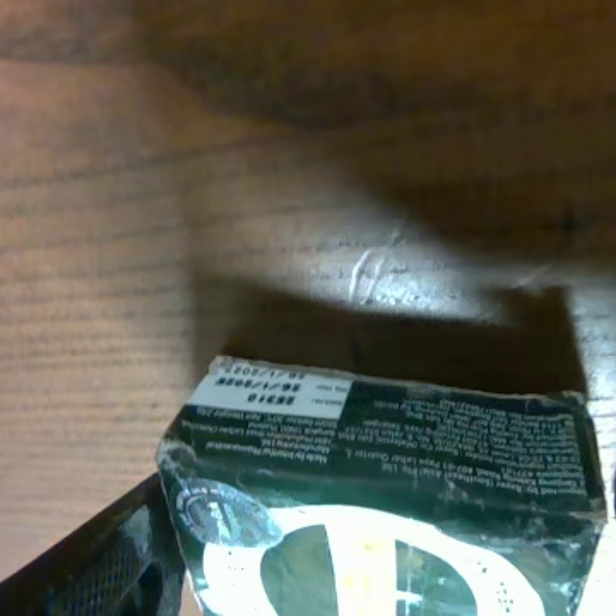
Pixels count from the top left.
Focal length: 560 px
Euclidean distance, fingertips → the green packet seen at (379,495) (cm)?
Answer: Something like 2.4 cm.
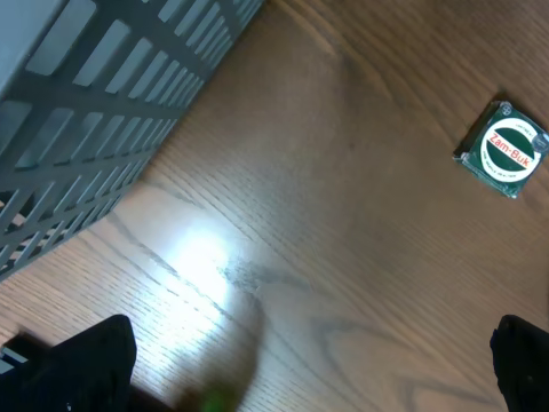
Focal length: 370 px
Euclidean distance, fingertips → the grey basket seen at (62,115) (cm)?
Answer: Something like 12.7 cm.
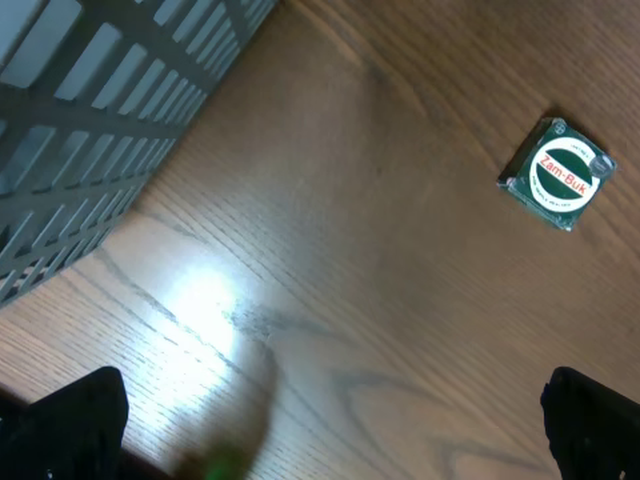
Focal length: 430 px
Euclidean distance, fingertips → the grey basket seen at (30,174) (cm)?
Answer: Something like 13.0 cm.
